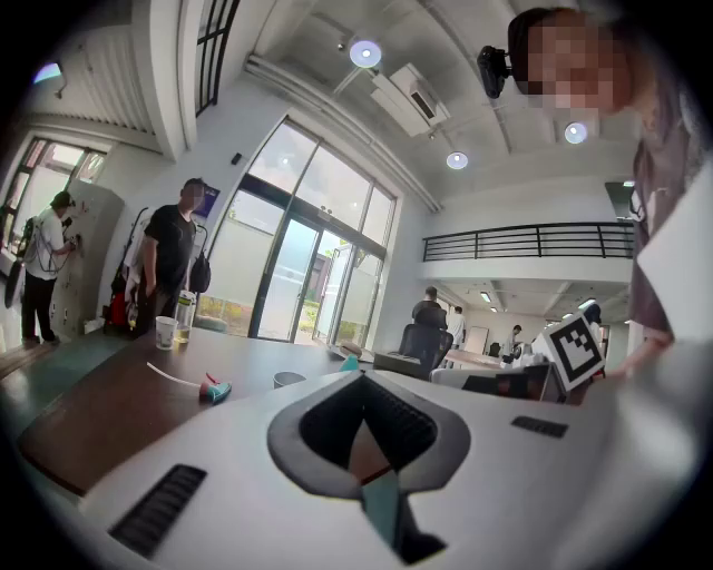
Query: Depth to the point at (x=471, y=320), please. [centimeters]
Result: 613.0
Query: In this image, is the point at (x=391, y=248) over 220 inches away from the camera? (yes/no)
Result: no
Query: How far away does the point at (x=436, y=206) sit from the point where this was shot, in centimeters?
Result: 455.1
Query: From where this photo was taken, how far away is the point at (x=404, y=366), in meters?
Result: 0.803
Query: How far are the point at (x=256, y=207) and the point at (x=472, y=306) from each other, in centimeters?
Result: 763.8
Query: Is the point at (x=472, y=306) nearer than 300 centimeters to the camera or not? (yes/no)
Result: no
